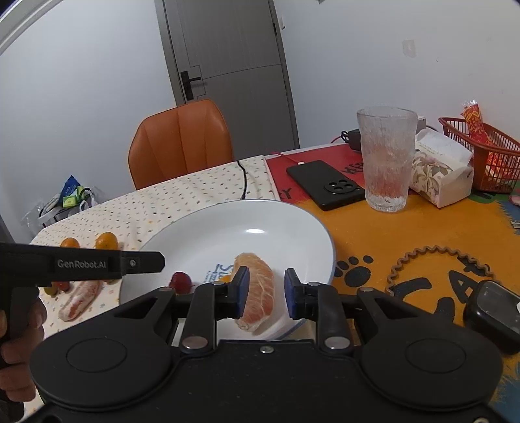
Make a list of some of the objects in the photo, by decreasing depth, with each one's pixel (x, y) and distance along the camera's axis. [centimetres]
- orange leather chair: [193, 136], 97.3 cm
- black smartphone: [330, 189], 34.9 cm
- small orange fruit: [68, 242], 31.9 cm
- small orange fruit: [108, 240], 30.9 cm
- white enamel plate: [204, 244], 28.5 cm
- floral tissue pack: [442, 171], 25.5 cm
- clear textured glass: [387, 133], 24.0 cm
- brown coiled strap: [407, 257], 21.7 cm
- red grape: [181, 282], 21.6 cm

